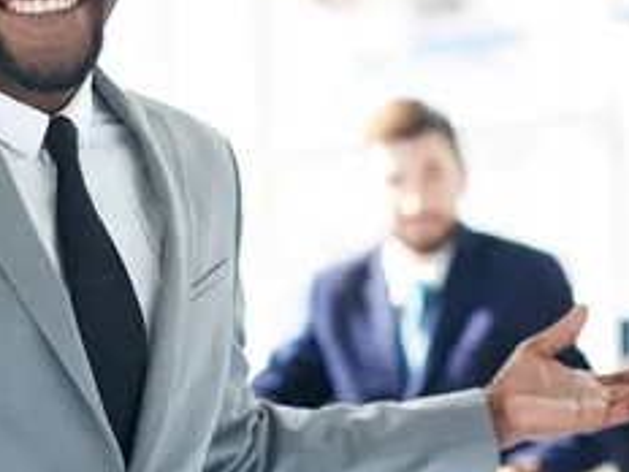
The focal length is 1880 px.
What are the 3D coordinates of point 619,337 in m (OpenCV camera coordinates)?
(0.62, 0.21, 3.90)

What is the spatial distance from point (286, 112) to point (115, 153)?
9.53 feet

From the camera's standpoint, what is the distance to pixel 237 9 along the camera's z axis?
4035mm

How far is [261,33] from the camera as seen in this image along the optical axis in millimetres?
4054

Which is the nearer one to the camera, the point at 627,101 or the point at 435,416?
the point at 435,416

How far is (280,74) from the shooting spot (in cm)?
418

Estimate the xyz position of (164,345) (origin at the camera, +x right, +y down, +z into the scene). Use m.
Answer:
(-0.11, 0.08, 1.35)

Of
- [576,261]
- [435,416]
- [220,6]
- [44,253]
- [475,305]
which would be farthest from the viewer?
[576,261]

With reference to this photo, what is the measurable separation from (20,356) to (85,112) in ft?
0.75

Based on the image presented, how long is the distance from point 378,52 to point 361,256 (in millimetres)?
1564

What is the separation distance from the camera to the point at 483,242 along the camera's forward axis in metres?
3.36

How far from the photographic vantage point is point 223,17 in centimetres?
406

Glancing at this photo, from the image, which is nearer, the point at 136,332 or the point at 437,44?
the point at 136,332

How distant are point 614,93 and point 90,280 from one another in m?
3.51

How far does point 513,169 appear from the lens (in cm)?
469

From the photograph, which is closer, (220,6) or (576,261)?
(220,6)

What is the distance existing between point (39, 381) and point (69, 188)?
0.51ft

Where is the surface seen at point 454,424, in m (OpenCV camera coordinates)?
(0.12, 0.16, 1.61)

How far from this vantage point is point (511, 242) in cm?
336

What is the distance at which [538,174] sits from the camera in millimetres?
4740

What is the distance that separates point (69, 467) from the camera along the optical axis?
1.30 metres

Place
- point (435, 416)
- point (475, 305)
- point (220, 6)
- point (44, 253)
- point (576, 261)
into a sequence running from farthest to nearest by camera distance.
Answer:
point (576, 261), point (220, 6), point (475, 305), point (435, 416), point (44, 253)

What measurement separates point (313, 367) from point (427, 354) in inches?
8.7
